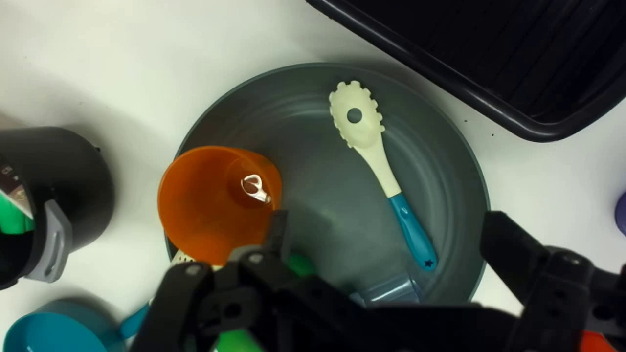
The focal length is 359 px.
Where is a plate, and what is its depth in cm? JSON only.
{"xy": [313, 176], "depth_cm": 29.8}
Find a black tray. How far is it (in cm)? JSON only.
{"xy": [425, 64], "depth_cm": 24.8}
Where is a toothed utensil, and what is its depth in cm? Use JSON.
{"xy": [381, 169], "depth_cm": 28.3}
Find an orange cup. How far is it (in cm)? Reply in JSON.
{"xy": [205, 205], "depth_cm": 27.0}
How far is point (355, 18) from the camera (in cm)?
25.2
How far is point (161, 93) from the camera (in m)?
0.30
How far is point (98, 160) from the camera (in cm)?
30.2
